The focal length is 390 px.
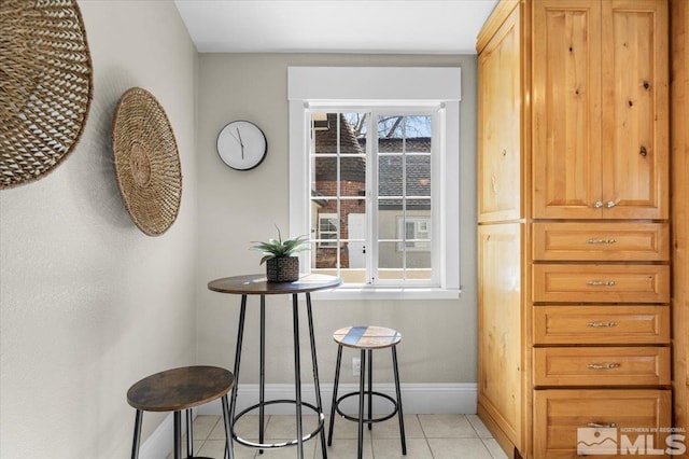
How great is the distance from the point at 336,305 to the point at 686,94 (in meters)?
2.13

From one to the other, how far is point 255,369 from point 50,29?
2.06 meters

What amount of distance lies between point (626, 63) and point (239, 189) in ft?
7.29

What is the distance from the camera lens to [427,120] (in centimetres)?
262

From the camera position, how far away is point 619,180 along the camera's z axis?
6.14ft

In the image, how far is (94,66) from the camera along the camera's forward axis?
1486 mm

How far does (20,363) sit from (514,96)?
7.46ft

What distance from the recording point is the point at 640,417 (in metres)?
1.87

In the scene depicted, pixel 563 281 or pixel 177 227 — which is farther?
pixel 177 227

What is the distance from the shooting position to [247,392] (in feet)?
8.22

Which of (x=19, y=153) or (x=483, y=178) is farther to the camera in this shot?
(x=483, y=178)

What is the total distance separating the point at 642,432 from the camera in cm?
187

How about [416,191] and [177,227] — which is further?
[416,191]

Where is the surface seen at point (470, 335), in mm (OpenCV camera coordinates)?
(825, 692, 2514)

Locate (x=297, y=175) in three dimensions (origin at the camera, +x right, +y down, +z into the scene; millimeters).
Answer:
(-304, -353, 2498)

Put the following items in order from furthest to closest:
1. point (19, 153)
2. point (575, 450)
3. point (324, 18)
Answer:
1. point (324, 18)
2. point (575, 450)
3. point (19, 153)

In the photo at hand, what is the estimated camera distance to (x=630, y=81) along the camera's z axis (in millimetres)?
1884

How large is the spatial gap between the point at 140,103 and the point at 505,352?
2.20 m

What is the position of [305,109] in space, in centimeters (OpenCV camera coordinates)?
(-26, -79, 253)

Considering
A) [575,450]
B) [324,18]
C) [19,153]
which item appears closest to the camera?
[19,153]

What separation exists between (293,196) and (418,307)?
109cm

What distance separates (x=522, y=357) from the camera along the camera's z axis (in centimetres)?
188

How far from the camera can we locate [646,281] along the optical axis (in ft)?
6.14
